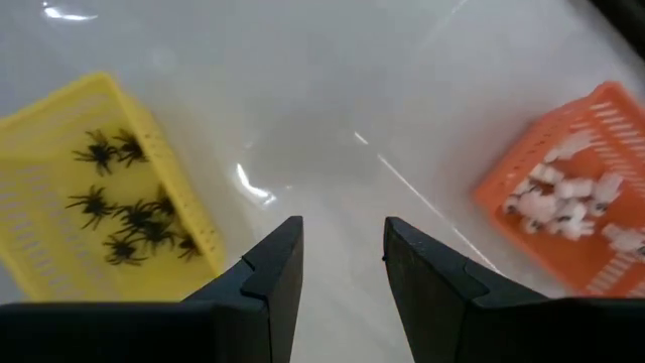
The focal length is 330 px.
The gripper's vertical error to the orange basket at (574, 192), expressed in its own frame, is 3.8 cm down.
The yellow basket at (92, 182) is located 22.6 cm from the end effector's fingertips.
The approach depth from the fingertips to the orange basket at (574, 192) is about 13.0 cm.
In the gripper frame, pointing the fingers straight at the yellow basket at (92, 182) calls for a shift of 18.1 cm left and 3.1 cm down.
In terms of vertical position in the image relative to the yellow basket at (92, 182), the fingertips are further down.
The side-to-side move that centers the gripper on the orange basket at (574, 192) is 18.0 cm right.
